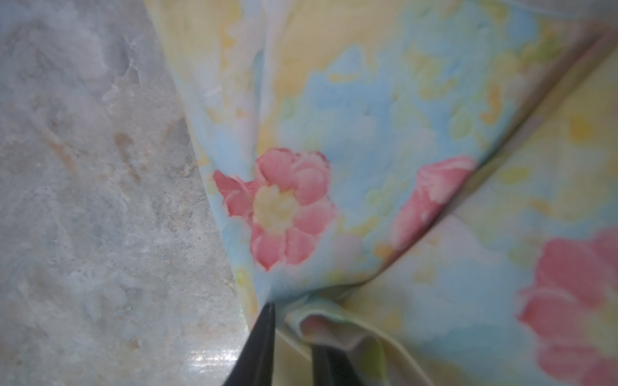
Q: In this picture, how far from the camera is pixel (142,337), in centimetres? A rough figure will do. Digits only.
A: 14
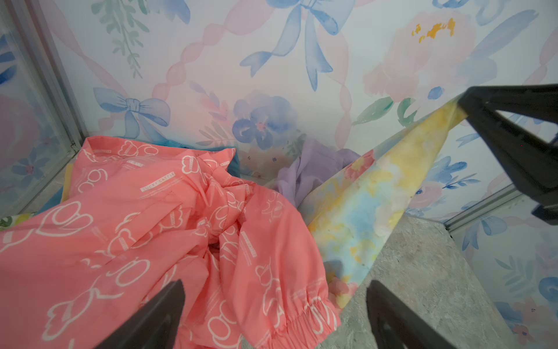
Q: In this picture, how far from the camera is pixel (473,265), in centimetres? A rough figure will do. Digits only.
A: 68
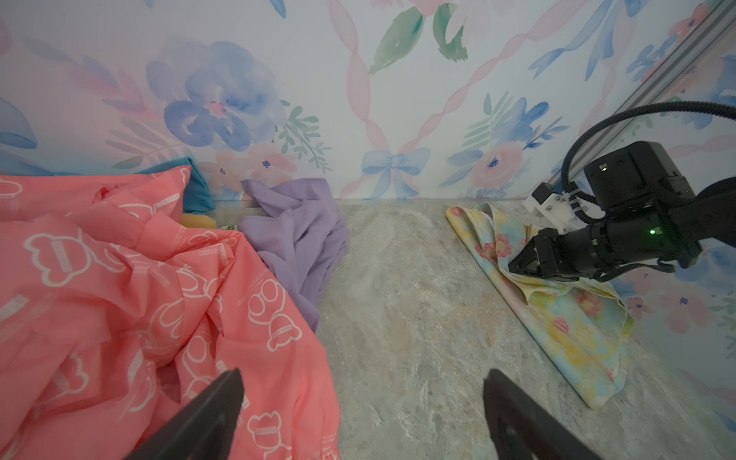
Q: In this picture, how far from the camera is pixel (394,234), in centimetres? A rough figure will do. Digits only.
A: 49
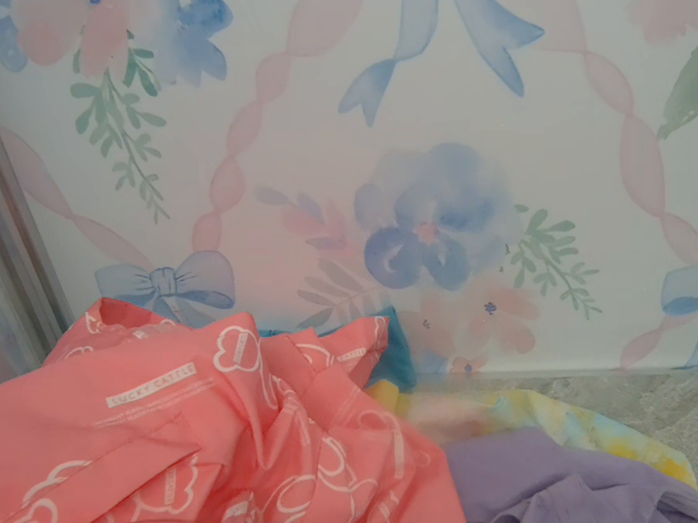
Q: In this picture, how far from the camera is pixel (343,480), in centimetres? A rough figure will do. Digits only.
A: 28
